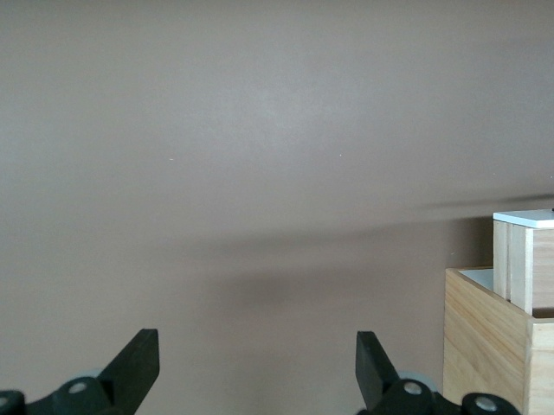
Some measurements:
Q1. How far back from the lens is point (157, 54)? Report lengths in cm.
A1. Depth: 52.3 cm.

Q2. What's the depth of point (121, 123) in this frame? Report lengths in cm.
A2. That's 54.0 cm.

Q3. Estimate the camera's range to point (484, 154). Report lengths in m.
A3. 0.545 m.

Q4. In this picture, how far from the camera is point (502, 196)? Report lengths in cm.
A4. Somewhere near 55.6 cm.

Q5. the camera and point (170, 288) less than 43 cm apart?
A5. No.

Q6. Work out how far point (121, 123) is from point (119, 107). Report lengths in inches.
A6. The distance is about 1.0 in.

